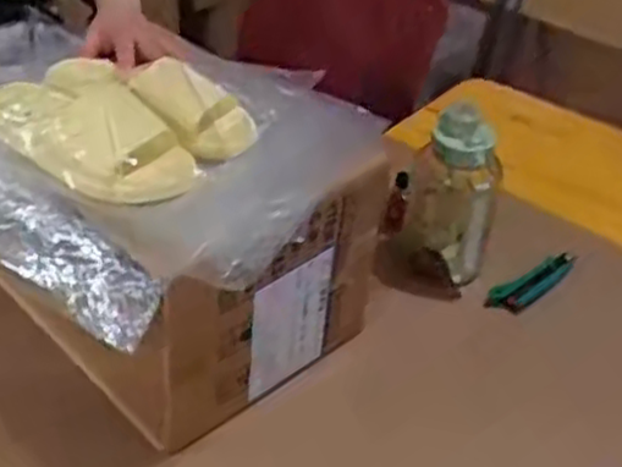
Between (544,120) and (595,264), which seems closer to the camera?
(595,264)

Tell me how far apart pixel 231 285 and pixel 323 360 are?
0.286 meters

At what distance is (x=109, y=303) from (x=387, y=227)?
456 millimetres

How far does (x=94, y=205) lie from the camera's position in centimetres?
72.6

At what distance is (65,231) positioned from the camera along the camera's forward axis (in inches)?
28.62

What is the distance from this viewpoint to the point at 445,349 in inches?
39.89

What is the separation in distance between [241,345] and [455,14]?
4.979 feet

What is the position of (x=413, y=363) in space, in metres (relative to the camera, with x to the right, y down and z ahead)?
(0.119, 0.151, 0.995)

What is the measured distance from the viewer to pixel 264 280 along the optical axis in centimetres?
75.3

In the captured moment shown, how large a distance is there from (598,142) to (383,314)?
1.916 feet

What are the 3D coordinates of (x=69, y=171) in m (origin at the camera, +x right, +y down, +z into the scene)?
(-0.208, -0.053, 0.728)

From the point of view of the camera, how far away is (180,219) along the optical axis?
723mm

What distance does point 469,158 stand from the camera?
0.920 m

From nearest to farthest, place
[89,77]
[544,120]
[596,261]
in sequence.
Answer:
[89,77]
[596,261]
[544,120]

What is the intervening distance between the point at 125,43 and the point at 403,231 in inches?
15.48

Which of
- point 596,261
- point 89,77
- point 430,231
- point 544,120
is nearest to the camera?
point 89,77

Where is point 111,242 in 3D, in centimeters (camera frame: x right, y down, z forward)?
(-16.9, 0.8, 71.7)

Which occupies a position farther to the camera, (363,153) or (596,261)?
(596,261)

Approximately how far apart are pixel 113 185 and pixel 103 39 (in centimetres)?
24.2

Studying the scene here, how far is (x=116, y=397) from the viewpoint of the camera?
0.844m

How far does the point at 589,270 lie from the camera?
114.9 centimetres

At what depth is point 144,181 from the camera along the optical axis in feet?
2.323

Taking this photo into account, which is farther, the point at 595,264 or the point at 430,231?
the point at 595,264
